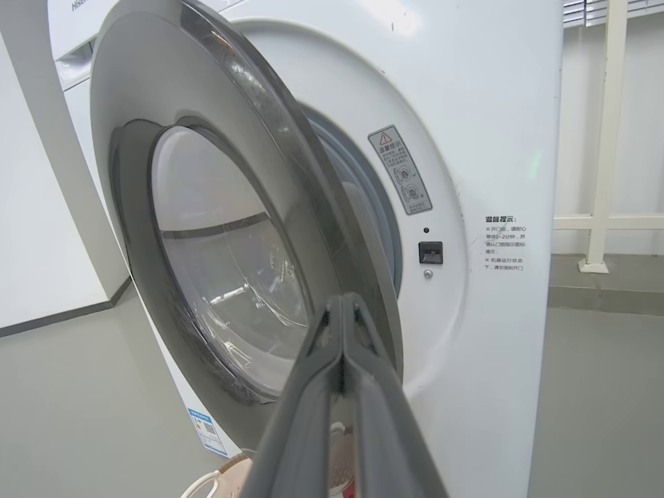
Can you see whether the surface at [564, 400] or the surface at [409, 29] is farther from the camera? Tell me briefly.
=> Probably the surface at [564, 400].
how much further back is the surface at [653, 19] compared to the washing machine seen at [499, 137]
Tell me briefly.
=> It's 65.4 centimeters farther away.
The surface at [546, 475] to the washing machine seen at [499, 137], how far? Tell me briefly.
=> Roughly 61.8 centimeters in a straight line.
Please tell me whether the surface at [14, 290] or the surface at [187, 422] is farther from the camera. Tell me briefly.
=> The surface at [14, 290] is deeper.
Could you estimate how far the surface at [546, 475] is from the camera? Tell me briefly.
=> Around 55.6 centimeters.
